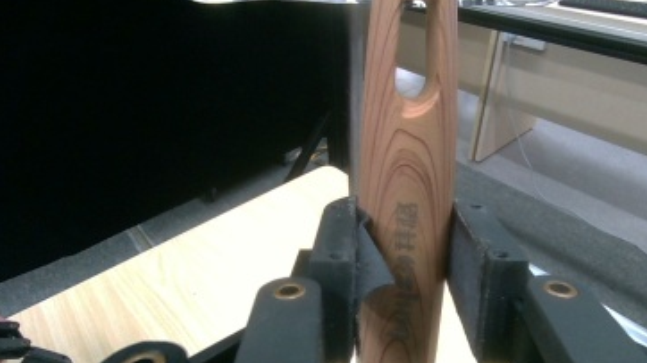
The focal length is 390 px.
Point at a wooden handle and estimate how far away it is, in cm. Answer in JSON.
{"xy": [408, 135], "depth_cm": 8.8}
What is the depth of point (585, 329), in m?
0.060
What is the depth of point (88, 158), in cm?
114.1
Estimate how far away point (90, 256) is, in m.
1.379
